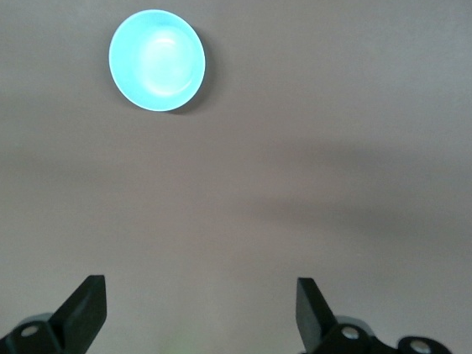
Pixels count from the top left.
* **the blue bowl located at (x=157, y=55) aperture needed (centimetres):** 11.9
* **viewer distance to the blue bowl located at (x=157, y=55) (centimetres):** 42.9
